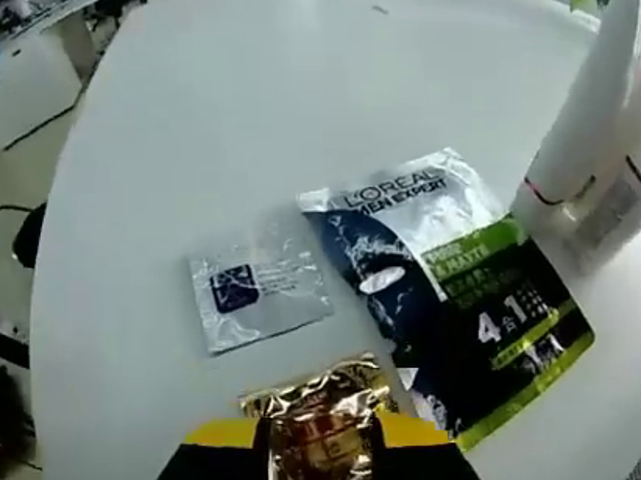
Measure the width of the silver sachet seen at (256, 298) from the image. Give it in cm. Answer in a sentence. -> To grasp the silver sachet seen at (256, 298), the gripper must open about 6.5 cm.
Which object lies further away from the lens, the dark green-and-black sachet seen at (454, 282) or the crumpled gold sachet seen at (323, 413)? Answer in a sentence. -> Of the dark green-and-black sachet seen at (454, 282) and the crumpled gold sachet seen at (323, 413), the one with the larger depth is the dark green-and-black sachet.
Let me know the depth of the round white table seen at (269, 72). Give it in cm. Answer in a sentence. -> The round white table seen at (269, 72) appears at a camera distance of 28.1 cm.
